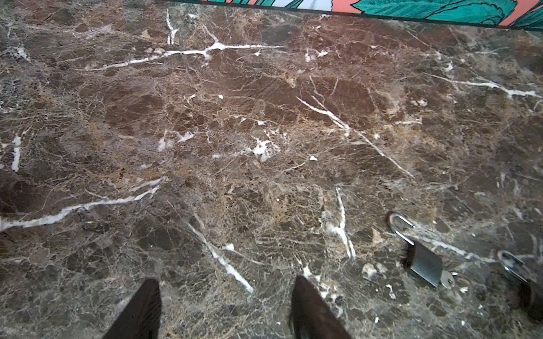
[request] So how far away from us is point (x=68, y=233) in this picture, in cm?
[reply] about 22.9 cm
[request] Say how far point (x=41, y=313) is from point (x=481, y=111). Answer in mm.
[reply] about 594 mm
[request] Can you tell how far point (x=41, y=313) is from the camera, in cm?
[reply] about 20.5 cm
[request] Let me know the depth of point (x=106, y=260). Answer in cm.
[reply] about 23.3 cm
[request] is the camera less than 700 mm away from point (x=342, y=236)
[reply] yes
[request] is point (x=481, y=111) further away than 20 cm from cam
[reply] yes
